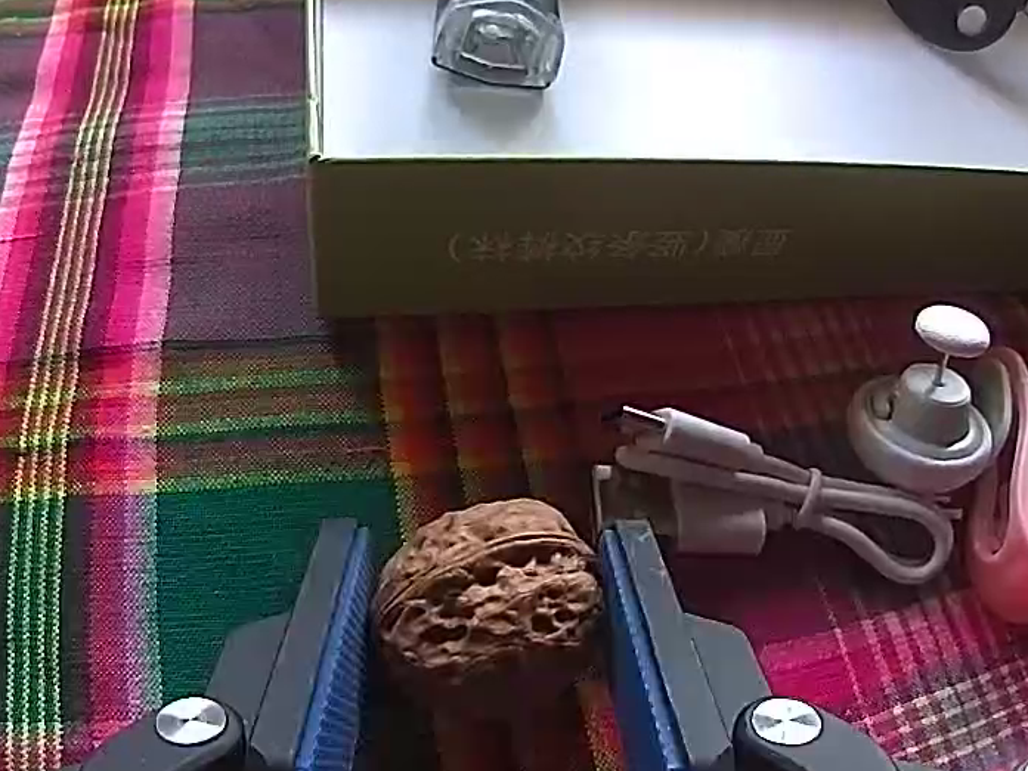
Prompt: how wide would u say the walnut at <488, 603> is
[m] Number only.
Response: 0.028

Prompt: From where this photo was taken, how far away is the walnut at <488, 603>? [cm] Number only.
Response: 10.3

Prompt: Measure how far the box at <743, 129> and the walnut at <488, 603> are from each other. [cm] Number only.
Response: 13.5

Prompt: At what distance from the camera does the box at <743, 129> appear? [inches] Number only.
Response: 7.8

